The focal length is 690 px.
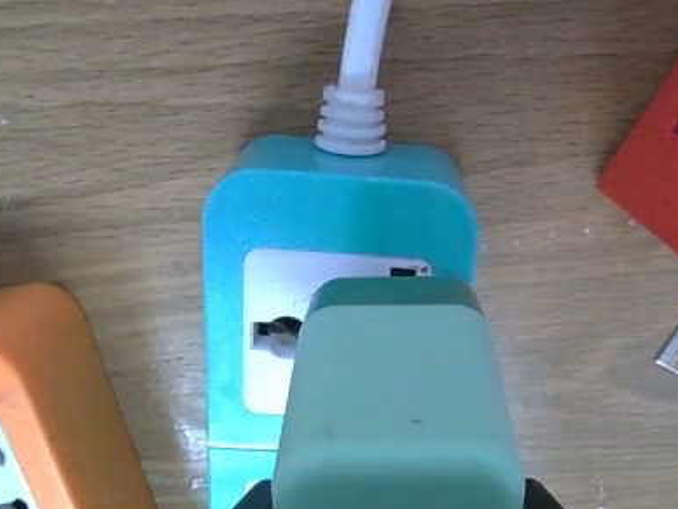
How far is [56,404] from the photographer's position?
0.467 feet

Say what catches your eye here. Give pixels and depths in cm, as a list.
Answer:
- teal power strip (332, 219): 11.9 cm
- pale green plug (394, 464): 6.6 cm

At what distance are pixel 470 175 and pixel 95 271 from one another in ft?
0.283

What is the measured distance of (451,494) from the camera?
0.067 metres

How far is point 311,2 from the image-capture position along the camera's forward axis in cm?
13.6

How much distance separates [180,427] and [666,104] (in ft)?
0.432

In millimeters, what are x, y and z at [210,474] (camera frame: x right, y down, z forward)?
(-25, 44, 137)

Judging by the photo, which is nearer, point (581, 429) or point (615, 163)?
point (615, 163)

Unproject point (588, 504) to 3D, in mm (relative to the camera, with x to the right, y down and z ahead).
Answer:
(66, 66, 172)

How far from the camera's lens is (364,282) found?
105mm

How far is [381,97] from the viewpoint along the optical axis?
12.9cm

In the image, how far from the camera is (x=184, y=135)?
0.146 meters

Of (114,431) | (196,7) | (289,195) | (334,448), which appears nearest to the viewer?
(334,448)

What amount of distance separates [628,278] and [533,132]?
0.135 ft

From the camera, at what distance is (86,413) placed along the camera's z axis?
0.502 feet

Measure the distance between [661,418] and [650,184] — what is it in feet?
0.244

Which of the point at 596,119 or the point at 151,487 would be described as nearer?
the point at 596,119

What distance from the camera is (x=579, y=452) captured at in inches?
6.58
